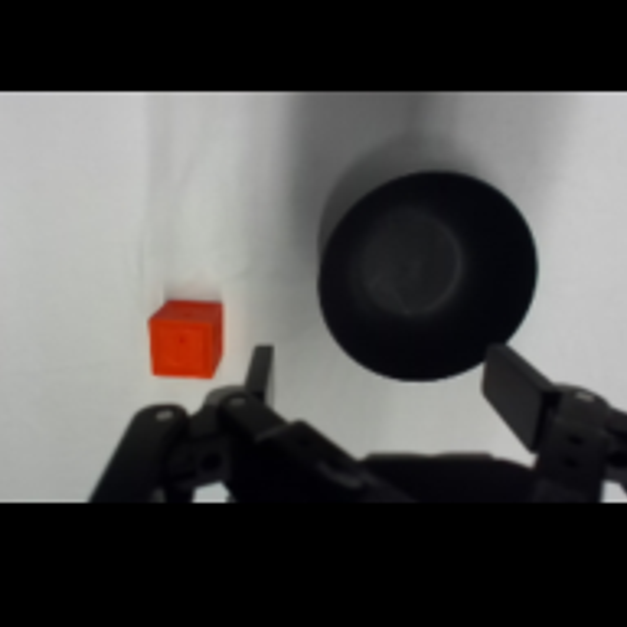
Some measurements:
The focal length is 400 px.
### Does the gap between the lens and the spot at x=207, y=275 exceed 60 centimeters? Answer yes or no.
No.

### What depth would a depth sensor at the camera report for the spot at x=592, y=233? Use cm.
36.9 centimeters.

### For this image, is the spot at x=546, y=373 less than 90 centimeters away from the camera? Answer yes or no.
Yes.

### For this image, determine the depth of the spot at x=53, y=181. Use cm.
35.2 centimeters.

### What depth would a depth sensor at the camera report for the spot at x=576, y=295? Use cm.
38.8 centimeters.

### closer one? the spot at x=142, y=138 / the spot at x=112, y=367
The spot at x=142, y=138.

